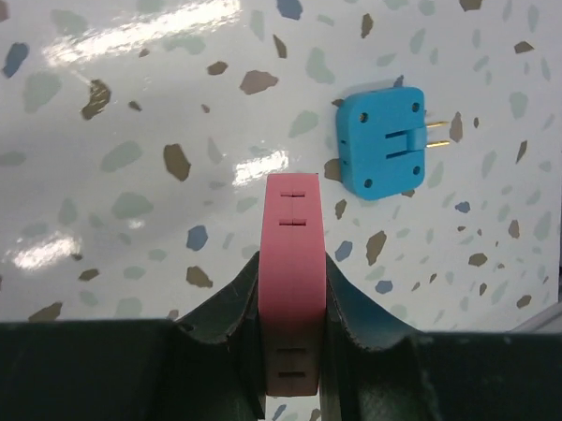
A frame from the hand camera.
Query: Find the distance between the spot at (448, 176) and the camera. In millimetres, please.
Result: about 263 mm
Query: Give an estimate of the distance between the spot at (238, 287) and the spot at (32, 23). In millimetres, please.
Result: about 151 mm
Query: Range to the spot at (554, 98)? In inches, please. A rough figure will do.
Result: about 11 in
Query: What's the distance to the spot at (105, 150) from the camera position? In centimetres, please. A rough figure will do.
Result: about 19 cm
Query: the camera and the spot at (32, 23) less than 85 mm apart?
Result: nope
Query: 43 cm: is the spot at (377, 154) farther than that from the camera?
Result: nope
